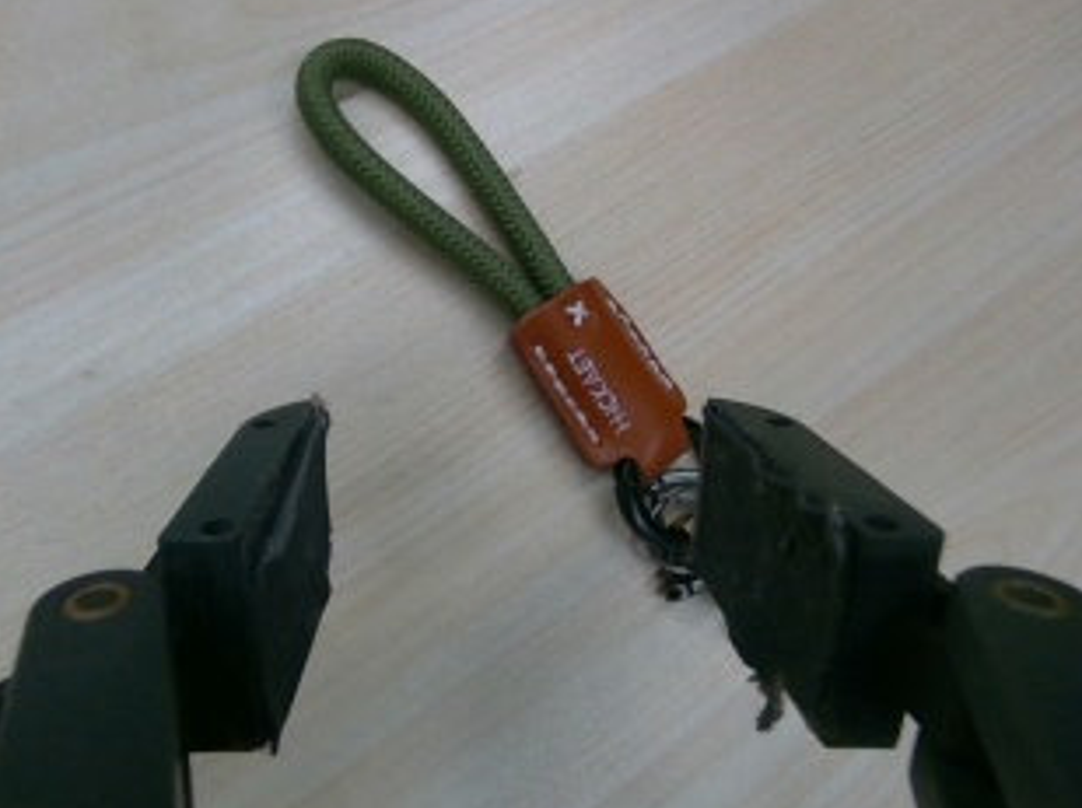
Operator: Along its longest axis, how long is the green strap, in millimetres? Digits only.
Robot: 65
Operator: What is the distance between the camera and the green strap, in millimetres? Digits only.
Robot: 147
